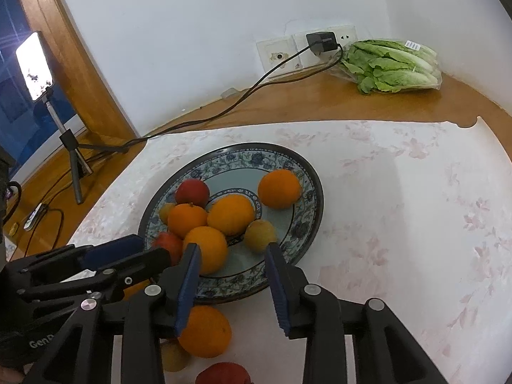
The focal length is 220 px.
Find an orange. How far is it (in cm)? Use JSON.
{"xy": [206, 249], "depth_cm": 14.4}
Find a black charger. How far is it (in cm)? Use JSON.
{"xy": [321, 43], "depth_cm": 33.8}
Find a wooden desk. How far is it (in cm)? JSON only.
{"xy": [305, 103], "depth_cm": 32.0}
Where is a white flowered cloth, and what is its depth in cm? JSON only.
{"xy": [411, 220], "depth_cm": 12.9}
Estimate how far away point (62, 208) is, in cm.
39.6
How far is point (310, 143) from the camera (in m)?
0.24
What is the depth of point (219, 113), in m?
0.40
